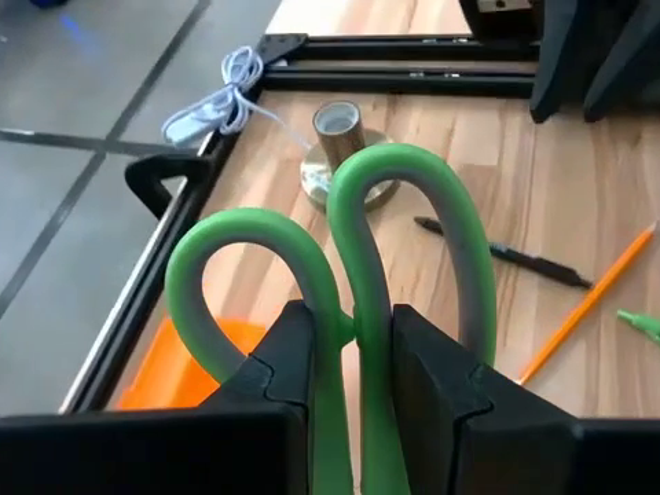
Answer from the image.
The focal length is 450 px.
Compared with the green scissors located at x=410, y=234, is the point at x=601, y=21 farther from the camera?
no

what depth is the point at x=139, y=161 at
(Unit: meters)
About 0.45 meters from the camera.

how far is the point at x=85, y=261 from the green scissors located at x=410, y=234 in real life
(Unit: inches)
That's roughly 65 inches.

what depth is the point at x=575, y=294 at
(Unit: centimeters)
About 33 centimeters.

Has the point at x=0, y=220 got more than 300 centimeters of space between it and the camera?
no

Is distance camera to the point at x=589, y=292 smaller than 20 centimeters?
no

